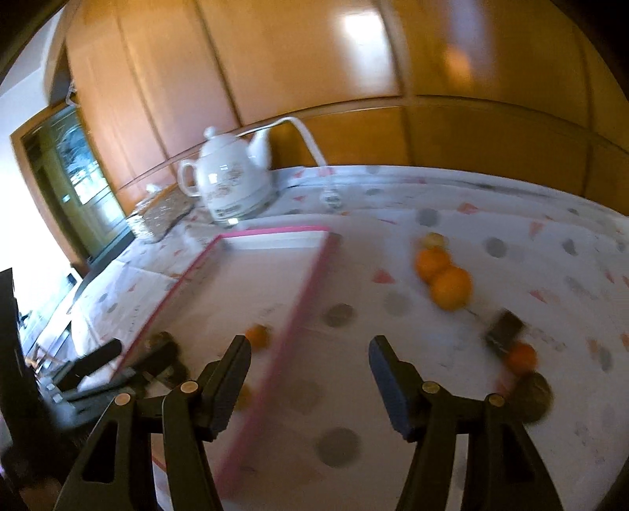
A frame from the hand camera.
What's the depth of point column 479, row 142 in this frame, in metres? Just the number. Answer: 0.297
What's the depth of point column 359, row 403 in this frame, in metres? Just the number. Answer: 0.159
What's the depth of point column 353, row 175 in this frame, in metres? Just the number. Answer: 0.422
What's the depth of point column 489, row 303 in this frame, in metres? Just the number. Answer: 0.187
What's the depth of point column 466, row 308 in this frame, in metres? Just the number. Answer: 0.192
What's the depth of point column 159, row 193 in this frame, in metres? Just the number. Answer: 0.540
